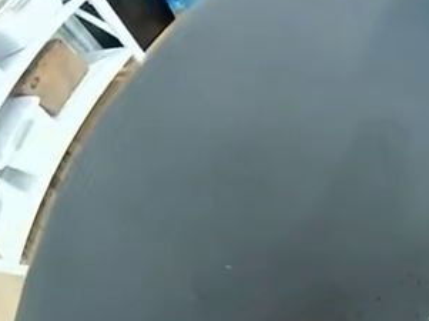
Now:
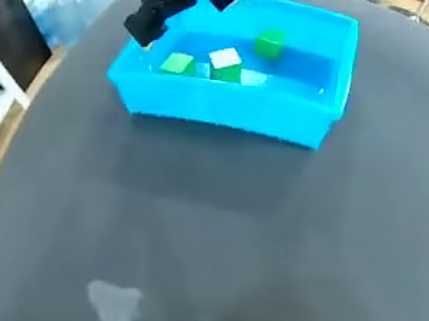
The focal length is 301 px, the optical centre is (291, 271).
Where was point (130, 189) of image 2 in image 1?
out of view
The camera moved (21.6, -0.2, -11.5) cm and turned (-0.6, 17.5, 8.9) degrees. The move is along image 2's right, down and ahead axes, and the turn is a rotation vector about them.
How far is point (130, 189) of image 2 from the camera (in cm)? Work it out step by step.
Match in image 1: out of view, so can't triangulate
Depth ~ 26.1 cm
